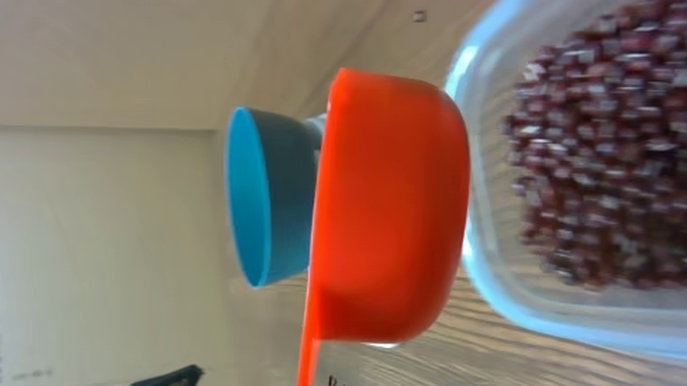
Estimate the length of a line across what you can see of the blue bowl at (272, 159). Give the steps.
Actual span ≈ 14.3 cm
Opposite edges: (270, 113), (270, 283)
Span in pixels = 283 - 113 = 170 px
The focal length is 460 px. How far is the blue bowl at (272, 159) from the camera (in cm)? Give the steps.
Depth = focal length * actual span / span in pixels = 460 * 14.3 / 170 = 38.7 cm
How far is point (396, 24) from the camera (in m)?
0.350
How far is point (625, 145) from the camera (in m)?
0.150
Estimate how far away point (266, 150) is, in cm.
35.3
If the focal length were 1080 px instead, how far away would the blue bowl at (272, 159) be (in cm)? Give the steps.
Depth = focal length * actual span / span in pixels = 1080 * 14.3 / 170 = 90.8 cm
